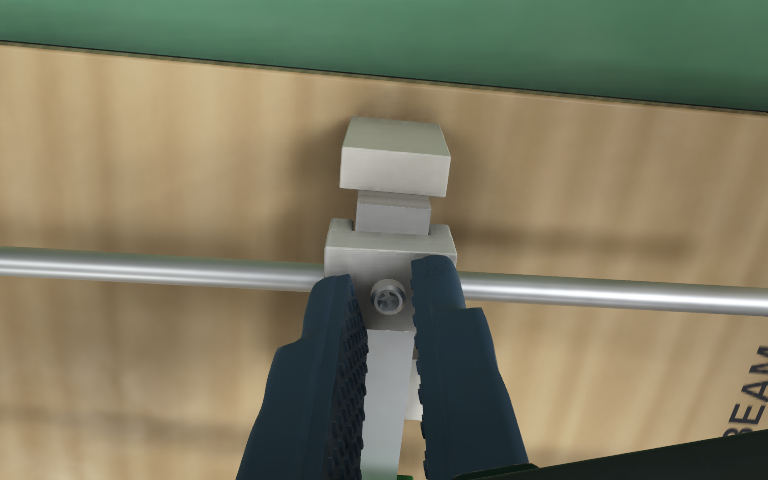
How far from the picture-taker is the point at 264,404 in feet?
0.347

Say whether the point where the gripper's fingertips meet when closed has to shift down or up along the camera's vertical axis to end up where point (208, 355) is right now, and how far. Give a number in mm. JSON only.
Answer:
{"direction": "down", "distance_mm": 31}

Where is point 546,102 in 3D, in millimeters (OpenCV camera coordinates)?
(54, -46, 194)

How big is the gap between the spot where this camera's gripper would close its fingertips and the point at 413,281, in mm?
18

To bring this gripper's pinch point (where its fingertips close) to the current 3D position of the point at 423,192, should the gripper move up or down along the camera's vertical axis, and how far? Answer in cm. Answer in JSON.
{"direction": "up", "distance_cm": 2.9}

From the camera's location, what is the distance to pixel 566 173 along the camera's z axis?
20.3cm

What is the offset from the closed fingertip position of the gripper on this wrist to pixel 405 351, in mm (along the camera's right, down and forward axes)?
(5, 18, 22)

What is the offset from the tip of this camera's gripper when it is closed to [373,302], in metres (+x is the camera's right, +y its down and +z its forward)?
(-0.004, 0.001, -0.003)

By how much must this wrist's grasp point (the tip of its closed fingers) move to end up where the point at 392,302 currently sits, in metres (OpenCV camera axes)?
(0.001, 0.001, -0.002)

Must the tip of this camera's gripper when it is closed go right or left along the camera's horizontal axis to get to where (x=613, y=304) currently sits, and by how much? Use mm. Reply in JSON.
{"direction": "right", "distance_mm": 61}

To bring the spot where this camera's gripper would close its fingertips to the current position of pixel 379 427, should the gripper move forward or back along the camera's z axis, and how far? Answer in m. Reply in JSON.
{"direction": "forward", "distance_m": 0.034}

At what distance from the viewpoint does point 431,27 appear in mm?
196

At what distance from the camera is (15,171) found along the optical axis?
20.5 cm

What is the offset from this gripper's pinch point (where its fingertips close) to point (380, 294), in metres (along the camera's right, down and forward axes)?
(-0.002, -0.002, -0.004)

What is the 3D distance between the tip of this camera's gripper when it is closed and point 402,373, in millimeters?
36

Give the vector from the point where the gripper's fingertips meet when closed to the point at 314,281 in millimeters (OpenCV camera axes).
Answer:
(-20, -4, 2)

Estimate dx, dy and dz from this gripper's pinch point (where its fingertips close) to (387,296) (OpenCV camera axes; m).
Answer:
(0.000, -0.001, -0.001)
